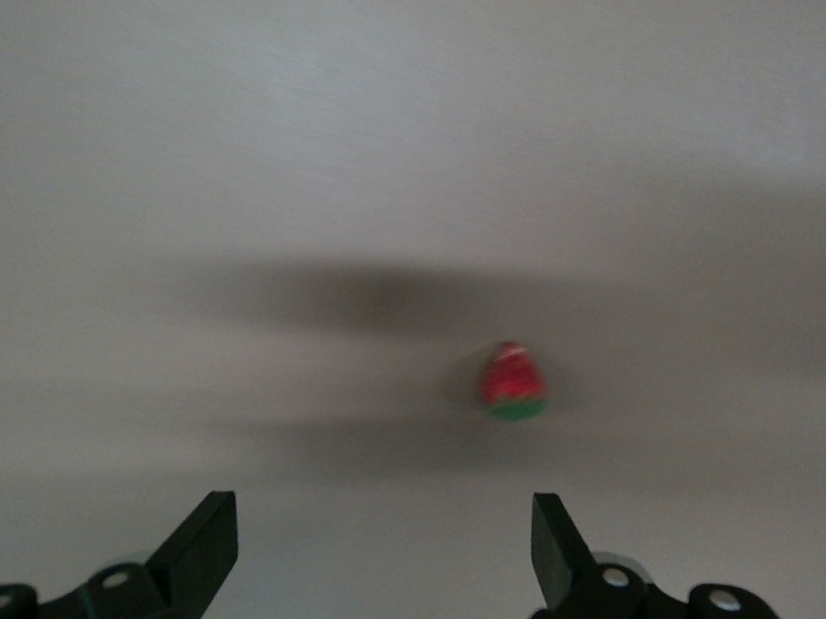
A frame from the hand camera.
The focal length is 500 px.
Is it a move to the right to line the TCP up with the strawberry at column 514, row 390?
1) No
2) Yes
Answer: 2
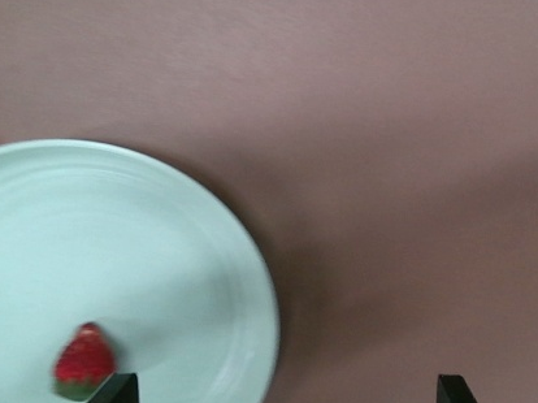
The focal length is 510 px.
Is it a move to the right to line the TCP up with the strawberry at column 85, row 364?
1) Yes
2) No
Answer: 2
